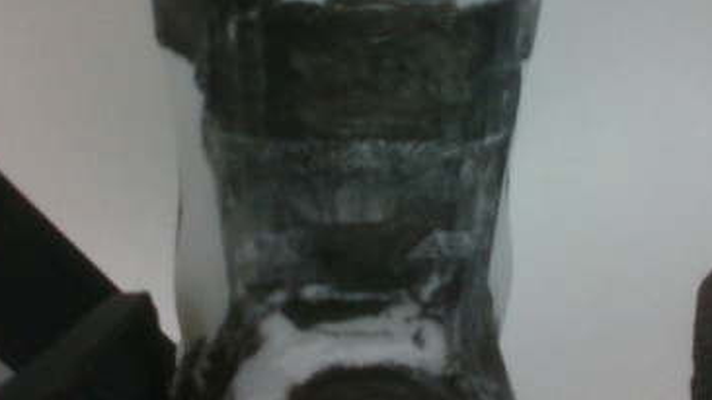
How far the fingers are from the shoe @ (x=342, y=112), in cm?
about 4.6 cm
